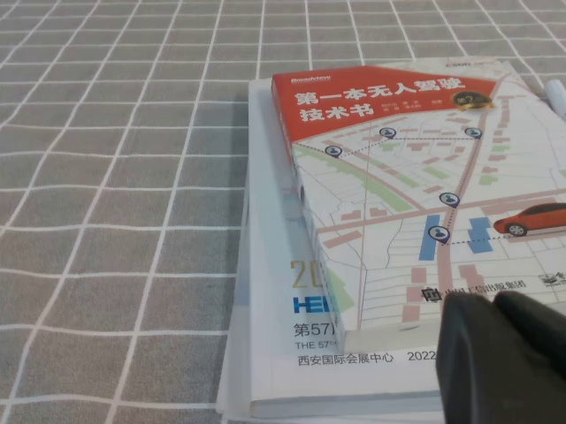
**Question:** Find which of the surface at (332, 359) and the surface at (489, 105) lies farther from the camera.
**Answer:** the surface at (489, 105)

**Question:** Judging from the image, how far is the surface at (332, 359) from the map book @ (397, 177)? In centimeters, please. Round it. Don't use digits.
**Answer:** twelve centimetres

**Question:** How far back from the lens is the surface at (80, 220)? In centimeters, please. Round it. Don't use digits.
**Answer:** thirty-two centimetres

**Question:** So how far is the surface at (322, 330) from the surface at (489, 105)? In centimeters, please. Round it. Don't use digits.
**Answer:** twenty-one centimetres

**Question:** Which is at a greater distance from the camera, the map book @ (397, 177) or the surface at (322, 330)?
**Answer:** the map book @ (397, 177)

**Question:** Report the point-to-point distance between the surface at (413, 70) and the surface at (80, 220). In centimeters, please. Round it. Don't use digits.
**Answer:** twenty-six centimetres

